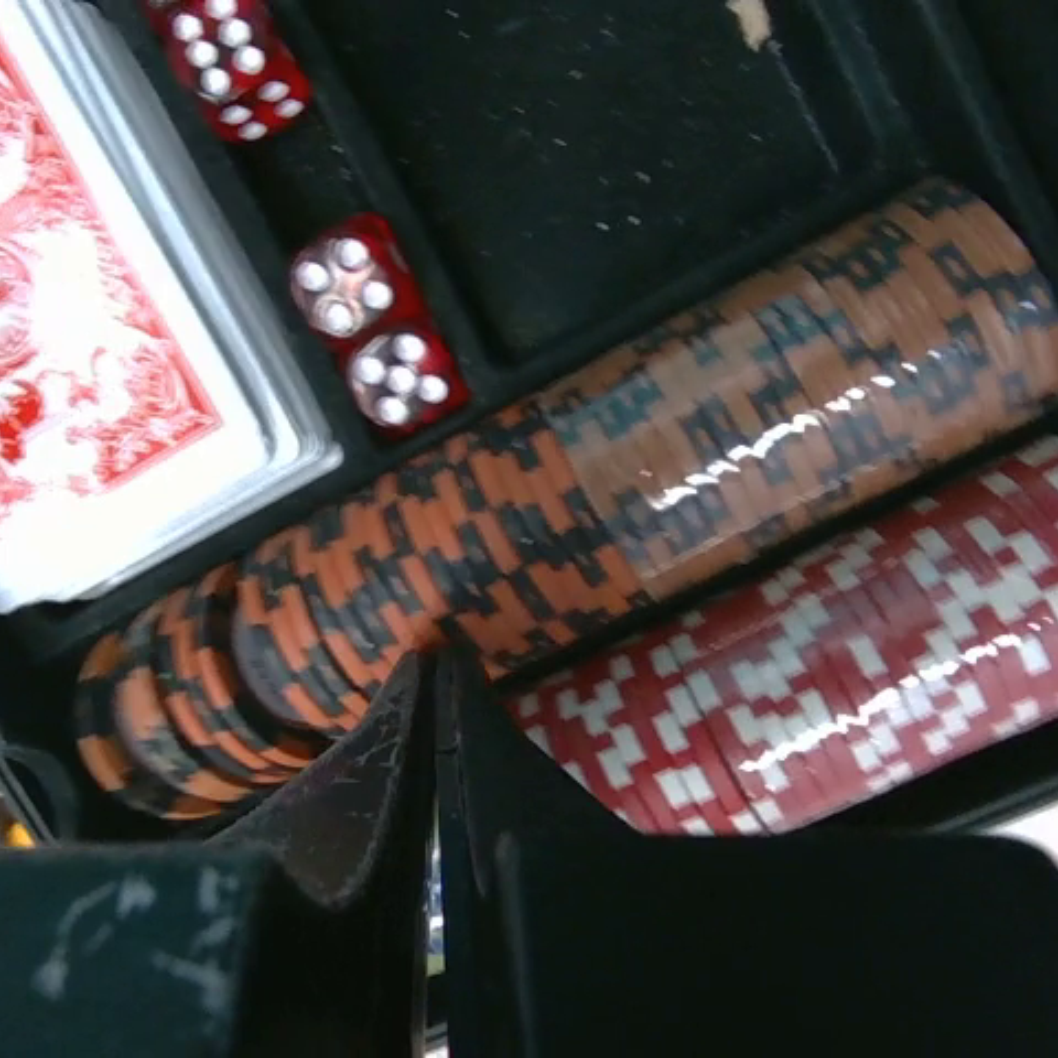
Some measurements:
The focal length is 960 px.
The breadth of the red die at (406, 375) is about 1.7 centimeters.
